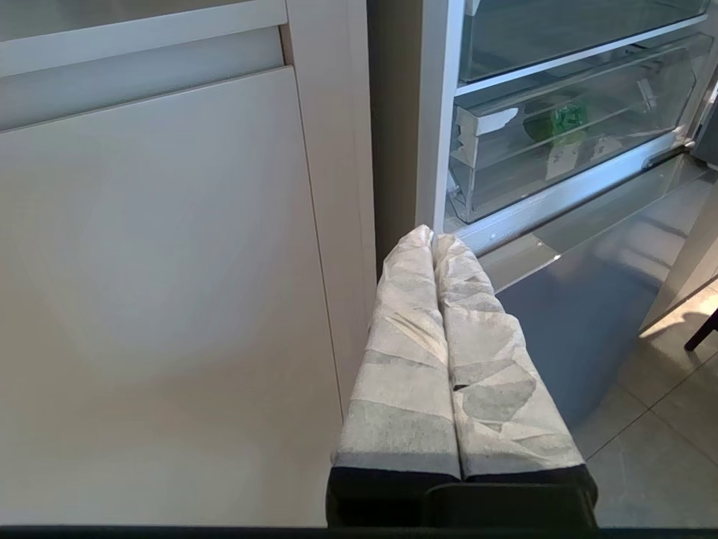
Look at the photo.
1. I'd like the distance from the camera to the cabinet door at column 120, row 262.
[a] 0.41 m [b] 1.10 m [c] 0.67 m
[a]
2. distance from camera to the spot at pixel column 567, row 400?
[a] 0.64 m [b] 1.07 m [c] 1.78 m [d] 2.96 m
[b]
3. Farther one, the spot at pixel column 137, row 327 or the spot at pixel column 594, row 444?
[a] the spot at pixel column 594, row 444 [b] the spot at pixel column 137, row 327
[a]
